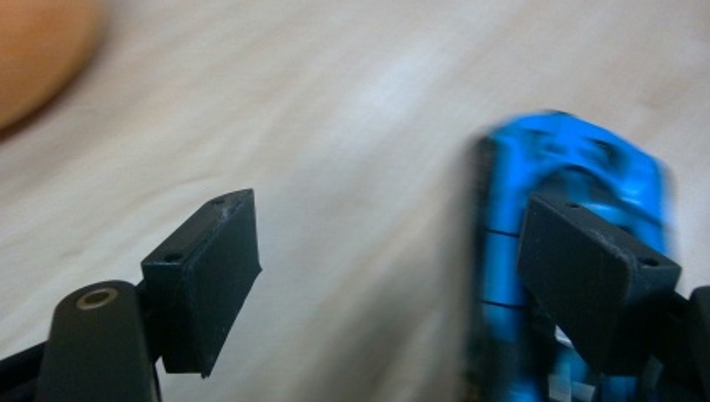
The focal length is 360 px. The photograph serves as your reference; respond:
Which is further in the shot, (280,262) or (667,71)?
(667,71)

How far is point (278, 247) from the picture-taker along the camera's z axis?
0.497 feet

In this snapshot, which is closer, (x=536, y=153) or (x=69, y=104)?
(x=536, y=153)

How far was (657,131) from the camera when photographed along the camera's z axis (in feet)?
0.56

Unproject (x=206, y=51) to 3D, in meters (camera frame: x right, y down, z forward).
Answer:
(-0.078, -0.079, 0.191)

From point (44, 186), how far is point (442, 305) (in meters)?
0.18

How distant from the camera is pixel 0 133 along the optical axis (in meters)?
0.17

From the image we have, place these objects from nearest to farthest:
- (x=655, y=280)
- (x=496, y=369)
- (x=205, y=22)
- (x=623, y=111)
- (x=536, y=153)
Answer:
(x=655, y=280) → (x=496, y=369) → (x=536, y=153) → (x=623, y=111) → (x=205, y=22)

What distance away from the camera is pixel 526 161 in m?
0.14

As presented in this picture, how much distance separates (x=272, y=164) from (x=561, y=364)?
5.15 inches

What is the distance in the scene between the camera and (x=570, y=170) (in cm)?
13.8

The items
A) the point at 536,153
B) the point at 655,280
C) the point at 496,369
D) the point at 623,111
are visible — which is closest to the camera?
the point at 655,280

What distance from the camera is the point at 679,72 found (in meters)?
0.18

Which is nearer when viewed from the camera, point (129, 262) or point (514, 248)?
point (514, 248)

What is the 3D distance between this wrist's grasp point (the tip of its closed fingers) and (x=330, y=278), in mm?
45

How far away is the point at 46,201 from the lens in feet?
0.52

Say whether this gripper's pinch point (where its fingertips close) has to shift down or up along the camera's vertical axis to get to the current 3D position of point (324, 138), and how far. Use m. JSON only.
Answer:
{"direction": "up", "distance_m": 0.037}

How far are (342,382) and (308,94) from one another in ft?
0.42

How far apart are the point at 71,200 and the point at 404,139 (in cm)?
15.2

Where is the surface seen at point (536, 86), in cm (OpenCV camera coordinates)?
(9.1, -5.8, 18.1)

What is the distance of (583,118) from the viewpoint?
17.4cm

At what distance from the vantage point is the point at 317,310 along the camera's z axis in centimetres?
14.2

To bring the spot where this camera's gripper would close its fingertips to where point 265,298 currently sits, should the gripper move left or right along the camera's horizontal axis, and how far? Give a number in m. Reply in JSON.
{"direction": "left", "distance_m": 0.045}

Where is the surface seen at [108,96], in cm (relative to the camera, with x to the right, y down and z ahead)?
(-12.3, -5.3, 18.0)

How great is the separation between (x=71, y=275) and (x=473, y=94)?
19.6 centimetres

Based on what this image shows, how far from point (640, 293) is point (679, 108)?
167mm

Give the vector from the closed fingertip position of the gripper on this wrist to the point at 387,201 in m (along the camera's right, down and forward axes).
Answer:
(0.005, -0.007, 0.045)
